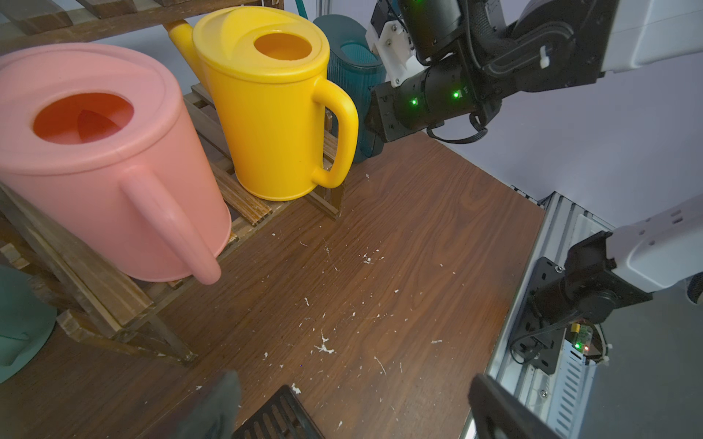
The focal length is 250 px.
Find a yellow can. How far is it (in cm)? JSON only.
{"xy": [255, 52], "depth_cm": 17.6}
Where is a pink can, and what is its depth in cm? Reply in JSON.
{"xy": [103, 159], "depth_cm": 11.5}
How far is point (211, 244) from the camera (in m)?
0.199
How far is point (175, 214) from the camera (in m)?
0.132
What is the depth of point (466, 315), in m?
0.411
